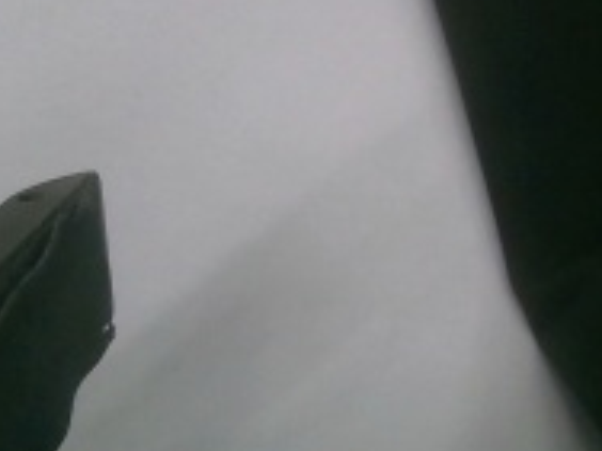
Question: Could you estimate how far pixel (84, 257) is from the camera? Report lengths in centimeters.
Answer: about 9 centimeters

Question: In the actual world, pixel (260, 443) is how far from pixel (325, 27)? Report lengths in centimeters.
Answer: about 10 centimeters

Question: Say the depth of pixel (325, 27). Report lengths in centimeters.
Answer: about 17 centimeters

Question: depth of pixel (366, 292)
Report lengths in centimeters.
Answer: about 15 centimeters

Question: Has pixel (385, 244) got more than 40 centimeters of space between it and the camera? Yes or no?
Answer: no

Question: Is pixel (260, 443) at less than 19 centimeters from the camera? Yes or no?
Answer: yes

